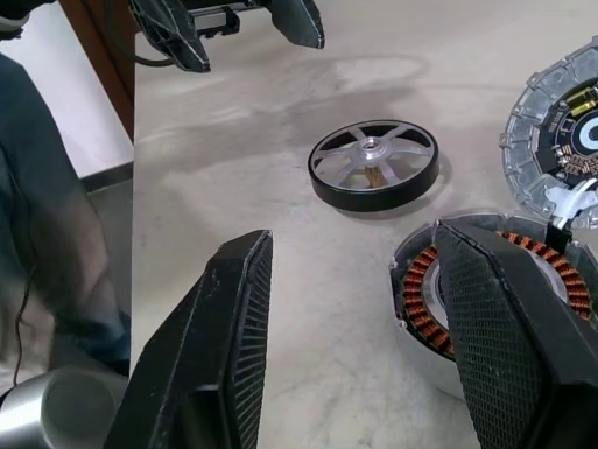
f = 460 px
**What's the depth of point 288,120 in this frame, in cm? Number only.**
39.2

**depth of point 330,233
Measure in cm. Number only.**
28.0

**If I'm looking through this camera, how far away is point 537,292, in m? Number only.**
0.069

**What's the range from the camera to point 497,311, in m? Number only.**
0.072

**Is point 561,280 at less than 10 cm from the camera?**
no

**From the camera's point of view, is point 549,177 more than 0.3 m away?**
no

